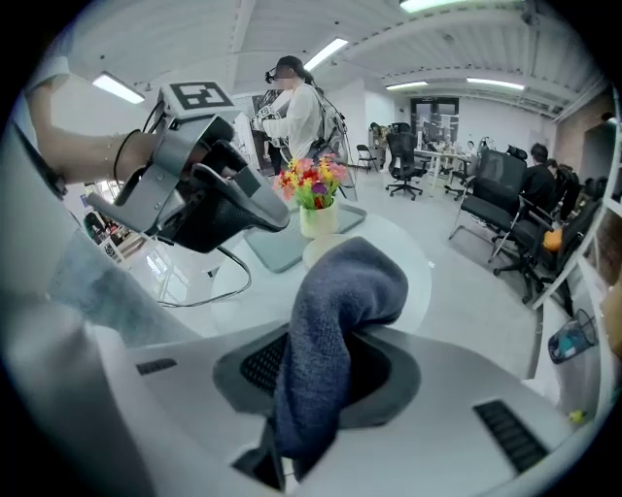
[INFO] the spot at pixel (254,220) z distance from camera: 14.6 cm.
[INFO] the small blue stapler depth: Small blue stapler not visible.
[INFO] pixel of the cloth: (340,291)
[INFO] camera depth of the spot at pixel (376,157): 341.9 cm.
